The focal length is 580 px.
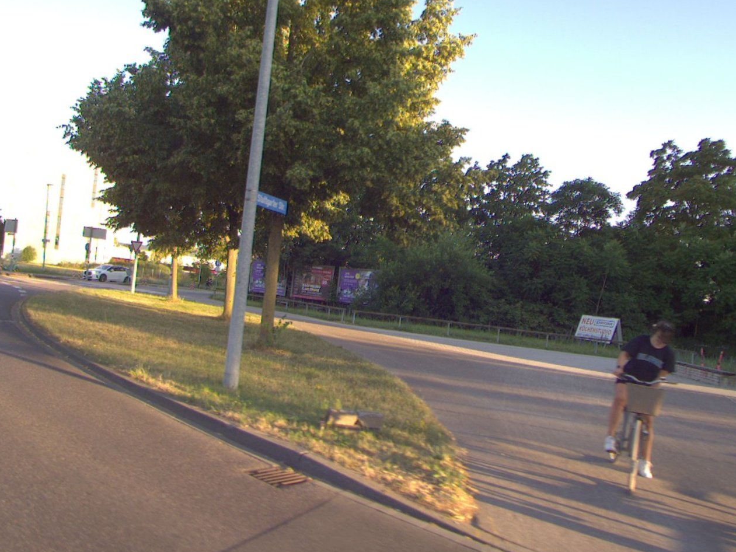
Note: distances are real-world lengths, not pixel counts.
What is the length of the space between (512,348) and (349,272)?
20.3 meters

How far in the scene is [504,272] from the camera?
142ft

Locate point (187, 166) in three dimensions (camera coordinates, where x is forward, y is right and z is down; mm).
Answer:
(12580, -3828, -2233)

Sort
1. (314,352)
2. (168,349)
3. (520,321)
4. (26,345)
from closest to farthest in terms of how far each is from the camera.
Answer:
(26,345) → (168,349) → (314,352) → (520,321)

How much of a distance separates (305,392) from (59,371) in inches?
137

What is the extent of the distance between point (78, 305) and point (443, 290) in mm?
26198

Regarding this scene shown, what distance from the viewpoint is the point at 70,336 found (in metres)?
11.3

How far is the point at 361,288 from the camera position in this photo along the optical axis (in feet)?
129

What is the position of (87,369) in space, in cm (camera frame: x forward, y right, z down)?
(884, -424, 137)

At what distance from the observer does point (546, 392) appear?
1216 cm

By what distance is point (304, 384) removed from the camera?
9623 mm

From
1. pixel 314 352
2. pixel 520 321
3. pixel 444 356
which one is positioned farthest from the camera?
pixel 520 321

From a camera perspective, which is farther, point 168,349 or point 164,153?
point 164,153

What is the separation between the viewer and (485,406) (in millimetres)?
9442

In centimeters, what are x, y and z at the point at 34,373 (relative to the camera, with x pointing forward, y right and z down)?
(796, -452, 129)

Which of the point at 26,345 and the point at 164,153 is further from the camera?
the point at 164,153

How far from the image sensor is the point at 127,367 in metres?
8.75

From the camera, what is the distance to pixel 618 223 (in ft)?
148

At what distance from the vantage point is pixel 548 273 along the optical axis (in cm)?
3892

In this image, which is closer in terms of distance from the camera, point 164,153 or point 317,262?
point 164,153

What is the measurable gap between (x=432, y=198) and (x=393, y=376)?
12.0 feet

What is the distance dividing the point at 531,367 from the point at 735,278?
2768 centimetres

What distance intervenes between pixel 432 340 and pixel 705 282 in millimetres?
24170
